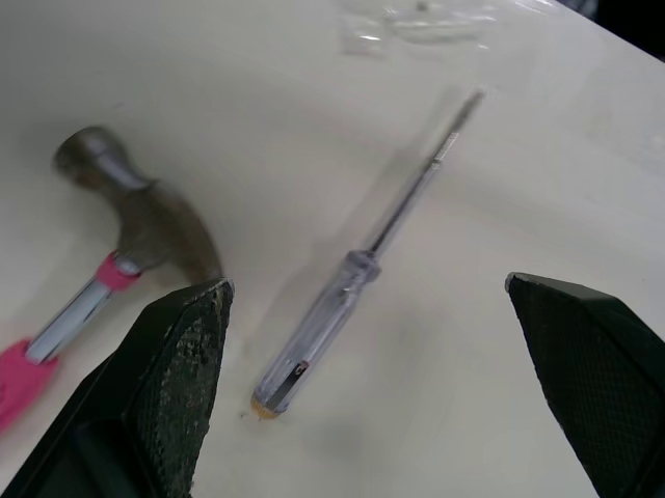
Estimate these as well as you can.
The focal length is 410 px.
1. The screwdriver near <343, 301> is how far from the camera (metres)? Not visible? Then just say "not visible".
About 0.131 metres
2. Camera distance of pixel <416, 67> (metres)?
About 0.128 metres
